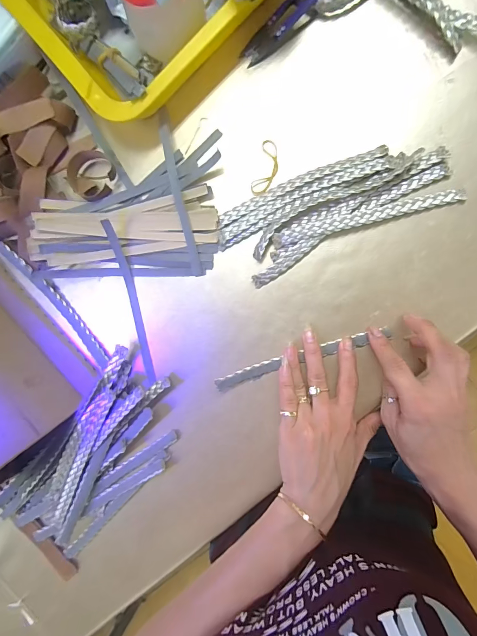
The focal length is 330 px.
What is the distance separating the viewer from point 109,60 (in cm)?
29.4

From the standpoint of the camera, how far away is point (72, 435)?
32.5cm

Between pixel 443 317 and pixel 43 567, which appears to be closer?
pixel 443 317

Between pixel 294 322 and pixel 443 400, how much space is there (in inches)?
5.48

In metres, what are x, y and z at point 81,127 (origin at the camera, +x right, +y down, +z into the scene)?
(-0.158, -0.191, 0.327)

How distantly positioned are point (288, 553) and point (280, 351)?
170 mm

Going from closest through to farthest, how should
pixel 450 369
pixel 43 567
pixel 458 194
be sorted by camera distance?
pixel 450 369 < pixel 458 194 < pixel 43 567

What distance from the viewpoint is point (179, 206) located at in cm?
31.2

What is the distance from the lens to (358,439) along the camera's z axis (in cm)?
31.4

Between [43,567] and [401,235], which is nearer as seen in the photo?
[401,235]

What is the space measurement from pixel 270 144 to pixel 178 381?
0.819ft

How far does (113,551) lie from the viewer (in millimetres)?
369

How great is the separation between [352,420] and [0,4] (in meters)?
0.488

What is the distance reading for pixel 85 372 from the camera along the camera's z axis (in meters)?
0.339

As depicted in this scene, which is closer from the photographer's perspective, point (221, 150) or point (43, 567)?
point (221, 150)

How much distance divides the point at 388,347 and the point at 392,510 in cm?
19.0

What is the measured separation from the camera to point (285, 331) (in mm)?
322

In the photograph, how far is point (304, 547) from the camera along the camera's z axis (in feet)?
0.874

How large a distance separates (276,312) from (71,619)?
43.3 cm

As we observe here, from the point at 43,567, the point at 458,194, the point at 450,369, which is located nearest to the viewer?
the point at 450,369

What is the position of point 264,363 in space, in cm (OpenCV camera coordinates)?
(2.6, 4.5, 32.4)

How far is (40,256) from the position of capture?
31.3cm

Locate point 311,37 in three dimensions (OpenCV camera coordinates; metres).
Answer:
(0.067, -0.259, 0.300)
